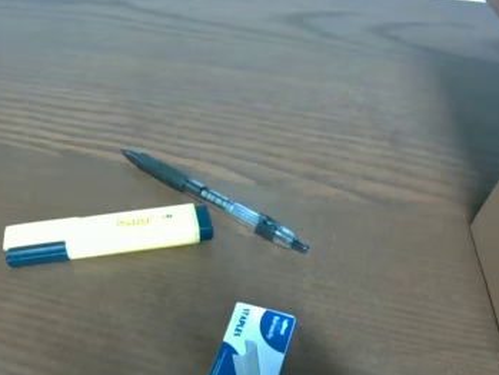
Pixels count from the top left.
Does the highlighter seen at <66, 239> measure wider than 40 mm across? No.
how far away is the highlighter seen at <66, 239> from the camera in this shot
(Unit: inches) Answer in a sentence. The distance between the lens and the highlighter seen at <66, 239> is 10 in.
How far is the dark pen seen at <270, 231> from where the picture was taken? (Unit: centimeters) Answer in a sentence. The z-distance from the camera to the dark pen seen at <270, 231> is 28 cm.
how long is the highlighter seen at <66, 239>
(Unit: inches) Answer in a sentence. Judging from the image, the highlighter seen at <66, 239> is about 5 in long.
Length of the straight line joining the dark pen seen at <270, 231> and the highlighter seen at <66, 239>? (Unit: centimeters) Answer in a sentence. In the real scene, the dark pen seen at <270, 231> and the highlighter seen at <66, 239> are separated by 12 cm, point to point.
